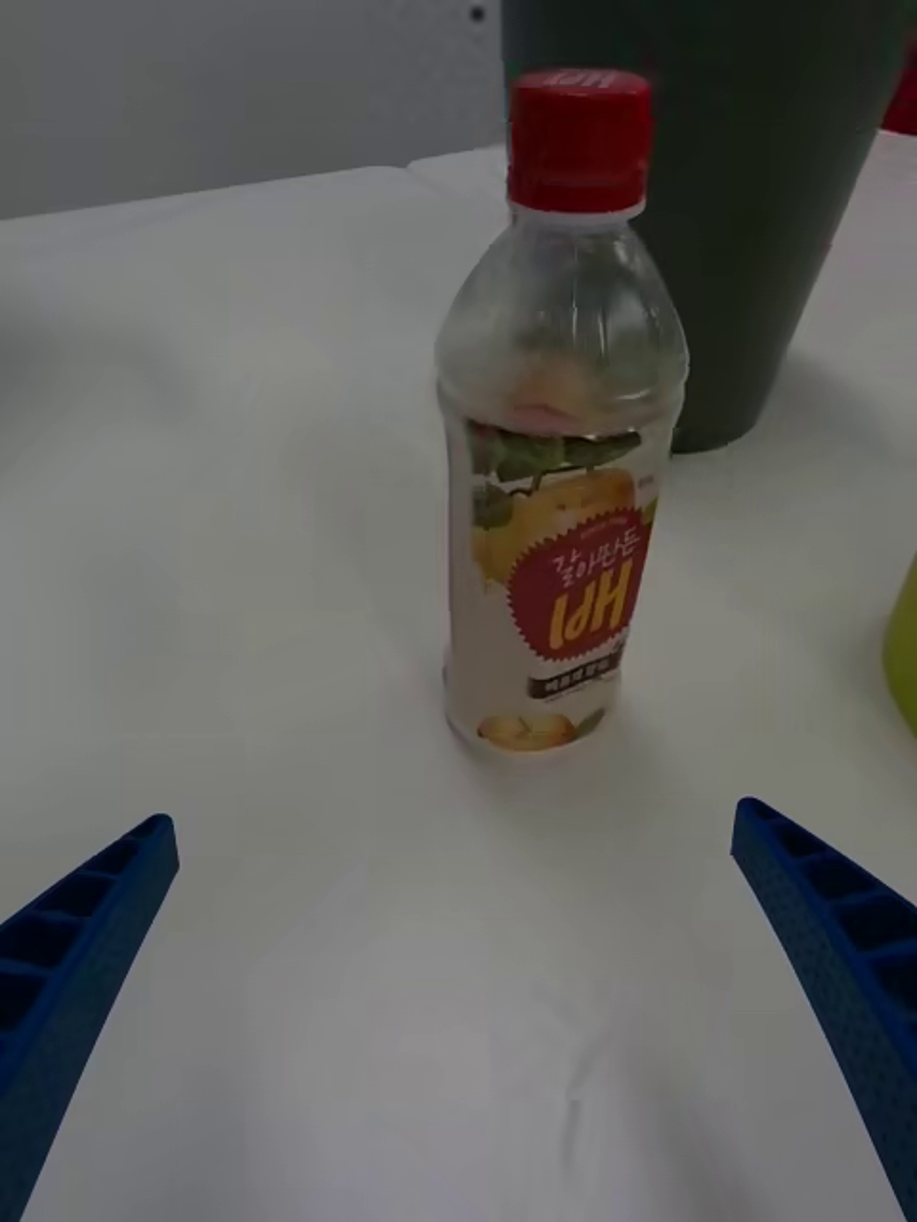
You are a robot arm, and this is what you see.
* **the bottle seen at (x=562, y=384) width (real) (cm):** 6.0
* **width (the fruit label) (cm):** 5.7
* **est. length of the bottle seen at (x=562, y=384) (cm):** 19.6
